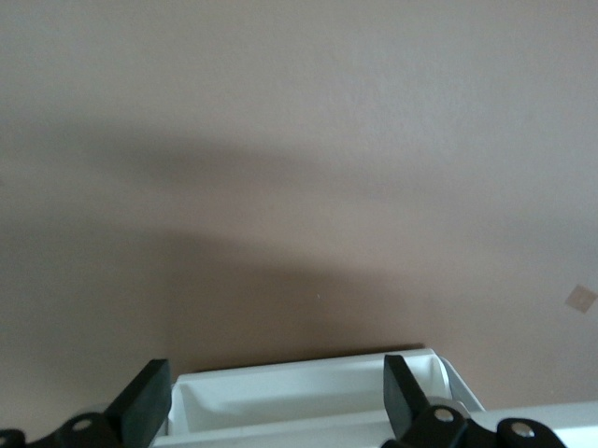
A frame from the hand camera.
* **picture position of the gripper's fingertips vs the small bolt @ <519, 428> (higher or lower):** higher
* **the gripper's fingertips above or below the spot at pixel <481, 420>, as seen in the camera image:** above
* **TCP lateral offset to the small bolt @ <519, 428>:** 6.8 cm to the right
